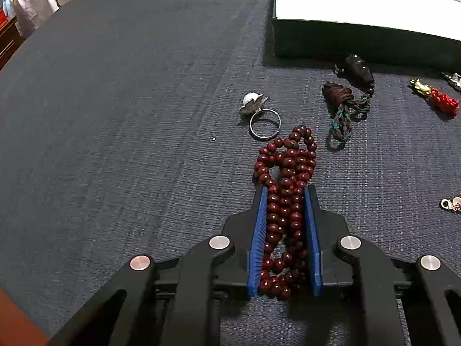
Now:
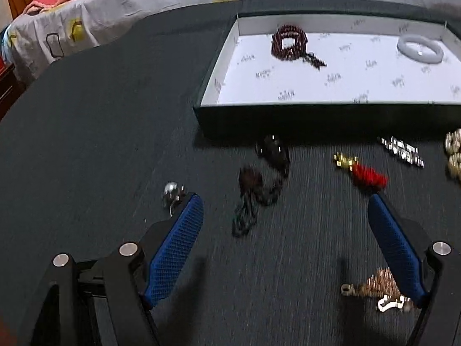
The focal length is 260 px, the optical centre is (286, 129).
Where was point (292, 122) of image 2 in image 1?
[372, 45]
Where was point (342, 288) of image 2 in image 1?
[442, 203]
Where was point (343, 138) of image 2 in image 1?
[411, 71]
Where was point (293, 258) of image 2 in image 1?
[394, 172]
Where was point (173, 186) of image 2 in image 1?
[254, 96]
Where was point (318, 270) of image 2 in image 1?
[418, 185]
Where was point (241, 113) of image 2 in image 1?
[325, 28]
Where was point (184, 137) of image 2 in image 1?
[248, 55]
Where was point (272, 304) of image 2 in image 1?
[381, 222]
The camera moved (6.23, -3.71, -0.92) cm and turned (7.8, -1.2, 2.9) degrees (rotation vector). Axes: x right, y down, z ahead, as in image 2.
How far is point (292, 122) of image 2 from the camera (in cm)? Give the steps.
Match in image 1: (372, 45)
Lens distortion: too large to triangulate
Depth ≈ 20.0 cm
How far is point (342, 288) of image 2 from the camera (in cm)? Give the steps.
Match in image 1: (442, 203)
Lens distortion: too large to triangulate
Depth ≈ 12.6 cm
